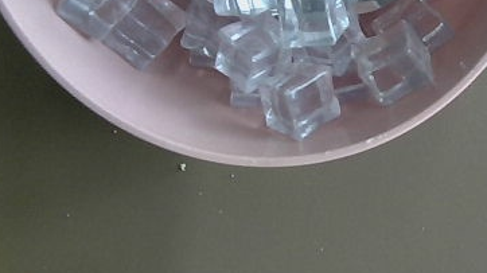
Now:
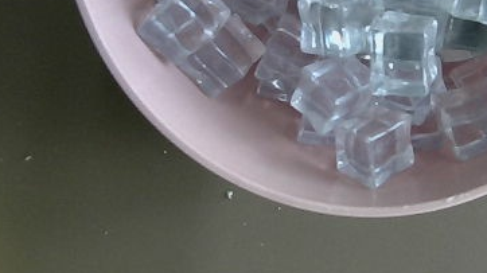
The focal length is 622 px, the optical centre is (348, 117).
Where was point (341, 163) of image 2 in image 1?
[269, 120]
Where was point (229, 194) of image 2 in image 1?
[182, 166]
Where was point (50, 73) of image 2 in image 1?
out of view
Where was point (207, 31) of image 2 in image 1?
[124, 5]
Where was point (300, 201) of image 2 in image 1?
[227, 157]
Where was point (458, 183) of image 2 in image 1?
[379, 126]
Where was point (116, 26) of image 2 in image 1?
[32, 7]
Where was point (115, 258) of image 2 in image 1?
[79, 239]
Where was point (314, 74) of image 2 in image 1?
[233, 37]
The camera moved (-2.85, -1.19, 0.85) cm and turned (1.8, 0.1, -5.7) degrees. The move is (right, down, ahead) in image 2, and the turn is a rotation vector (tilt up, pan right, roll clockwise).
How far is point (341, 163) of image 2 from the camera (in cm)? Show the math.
In image 1: (269, 120)
Lens distortion: small
Without the rotation = (269, 120) rotated by (-1.8, -0.1, 5.7) degrees = (267, 132)
Disparity in x = 267 - 341 = -74 px
Pixels from centre = 267 - 348 = -81 px
Depth = (focal length * move right - pixels from centre * move ahead) / disparity = (622 * (-2.85) - (-81) * 0.85) / (-74) = (-1772.7 - (-68.85)) / (-74) = -1703.85 / (-74) = 23.0 cm
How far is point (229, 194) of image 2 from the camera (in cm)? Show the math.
In image 1: (182, 166)
Lens distortion: small
Without the rotation = (182, 166) rotated by (-1.8, -0.1, 5.7) degrees = (175, 169)
Disparity in x = 175 - 229 = -54 px
Pixels from centre = 175 - 348 = -173 px
Depth = (focal length * move right - pixels from centre * move ahead) / disparity = (622 * (-2.85) - (-173) * 0.85) / (-54) = (-1772.7 - (-147.05)) / (-54) = -1625.65 / (-54) = 30.1 cm
